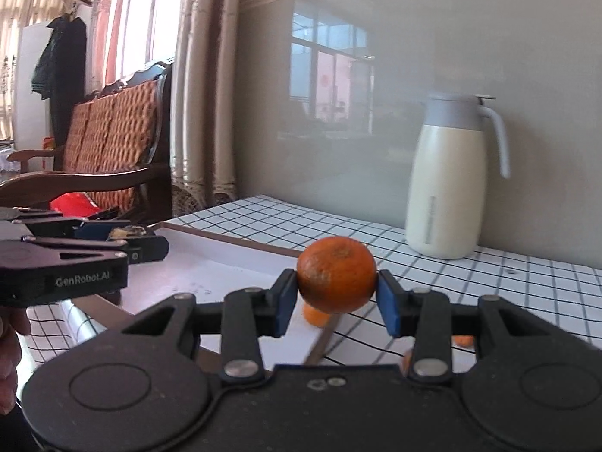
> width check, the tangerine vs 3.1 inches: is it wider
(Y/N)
N.
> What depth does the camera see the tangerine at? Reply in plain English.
The image puts the tangerine at a depth of 5.0 inches.
